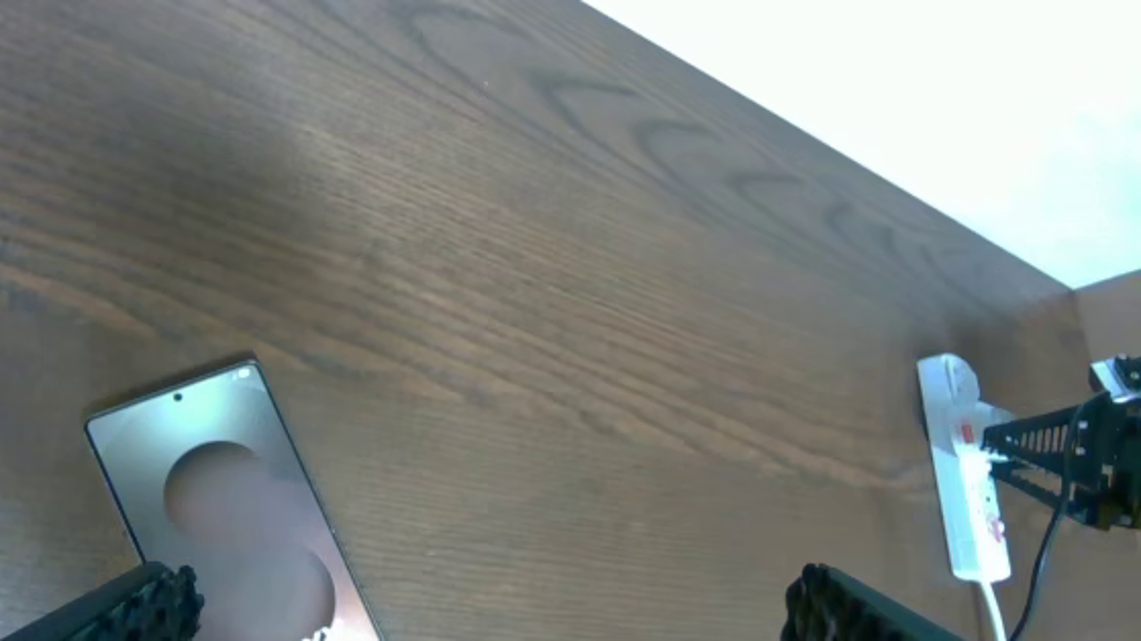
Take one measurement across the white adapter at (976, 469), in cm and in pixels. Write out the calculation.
Actual size ~ 20.3 cm
Edge pixels: (958, 357), (995, 581)
Size in the image = sqrt((995 - 958)**2 + (581 - 357)**2) = 227 px
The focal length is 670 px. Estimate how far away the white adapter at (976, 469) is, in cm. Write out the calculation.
Depth = focal length * actual size / size in the image = 670 * 20.3 / 227 = 59.9 cm
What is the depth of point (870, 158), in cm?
68.8
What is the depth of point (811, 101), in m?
0.617
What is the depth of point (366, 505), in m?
0.331
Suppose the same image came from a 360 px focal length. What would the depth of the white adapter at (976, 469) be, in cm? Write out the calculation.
Depth = focal length * actual size / size in the image = 360 * 20.3 / 227 = 32.2 cm
